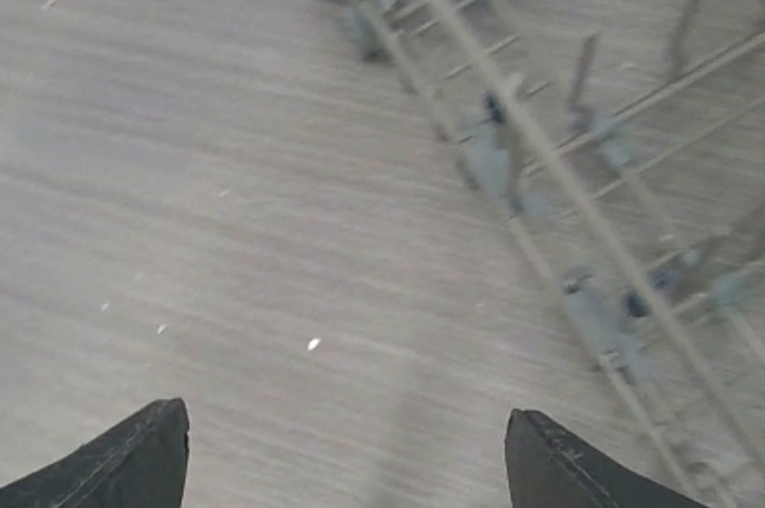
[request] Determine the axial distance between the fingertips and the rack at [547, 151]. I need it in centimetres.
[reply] approximately 8.6 cm
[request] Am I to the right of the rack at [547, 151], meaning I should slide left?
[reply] nope
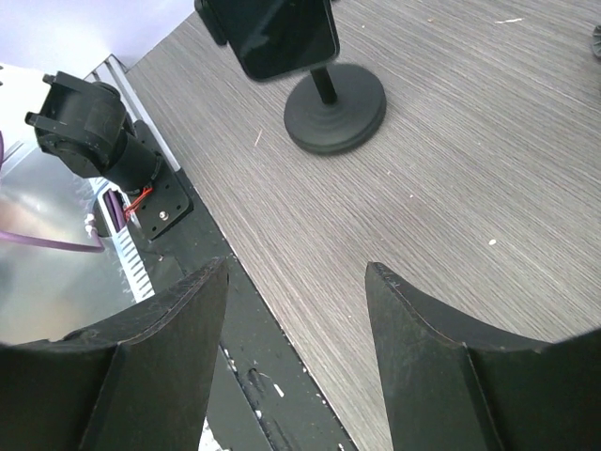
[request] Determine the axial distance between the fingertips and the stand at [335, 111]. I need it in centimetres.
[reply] approximately 26.0 cm
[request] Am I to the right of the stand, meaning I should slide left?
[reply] nope
